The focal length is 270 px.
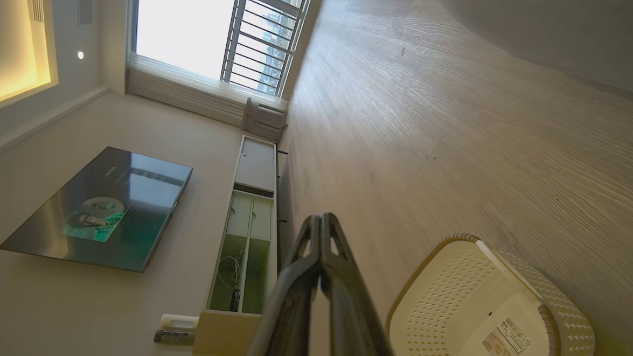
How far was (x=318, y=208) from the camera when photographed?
5.204 feet

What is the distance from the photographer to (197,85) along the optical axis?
3.320 meters

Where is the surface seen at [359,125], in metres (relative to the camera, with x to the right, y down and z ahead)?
(0.207, -0.249, 1.272)

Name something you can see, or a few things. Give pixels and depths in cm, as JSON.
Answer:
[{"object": "basket", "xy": [449, 286], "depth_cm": 46.5}, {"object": "wall television", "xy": [98, 208], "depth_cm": 171.5}, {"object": "low cabinet", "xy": [244, 244], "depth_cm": 168.9}]

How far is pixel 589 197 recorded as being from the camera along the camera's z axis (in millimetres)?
386

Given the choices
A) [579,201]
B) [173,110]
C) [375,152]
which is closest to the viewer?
[579,201]

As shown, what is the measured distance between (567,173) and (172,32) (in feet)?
13.552

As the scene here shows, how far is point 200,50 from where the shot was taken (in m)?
3.482

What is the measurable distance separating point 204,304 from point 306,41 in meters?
3.258

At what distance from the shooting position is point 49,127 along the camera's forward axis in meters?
2.347

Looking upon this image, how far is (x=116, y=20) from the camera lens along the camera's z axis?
2.965m

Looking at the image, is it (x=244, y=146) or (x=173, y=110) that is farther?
(x=173, y=110)

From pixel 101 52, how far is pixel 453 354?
423.4cm

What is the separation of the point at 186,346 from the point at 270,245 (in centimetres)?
67.8

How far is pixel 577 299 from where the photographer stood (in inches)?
14.50

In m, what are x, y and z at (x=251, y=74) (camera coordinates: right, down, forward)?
(-0.908, -1.450, 3.709)

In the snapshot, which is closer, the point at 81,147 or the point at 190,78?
the point at 81,147

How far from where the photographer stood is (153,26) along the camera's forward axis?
329.6 cm
